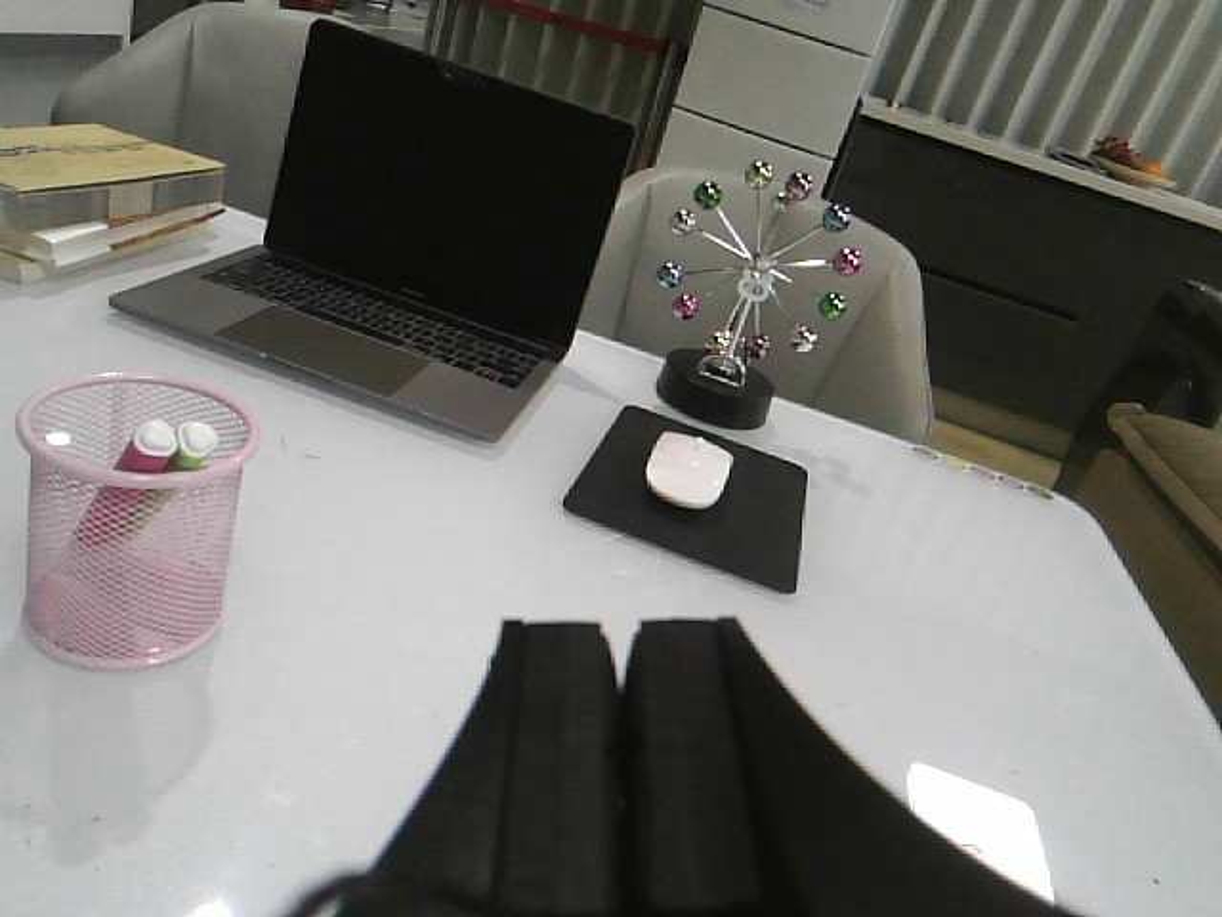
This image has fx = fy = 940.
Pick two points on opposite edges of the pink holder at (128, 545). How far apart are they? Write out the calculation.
Real size ≈ 12.7 cm
Opposite edges: (138, 375), (138, 665)
Size in pixels = 665 - 375 = 290 px
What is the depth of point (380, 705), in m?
0.426
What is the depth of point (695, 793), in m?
0.083
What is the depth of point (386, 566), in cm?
51.4
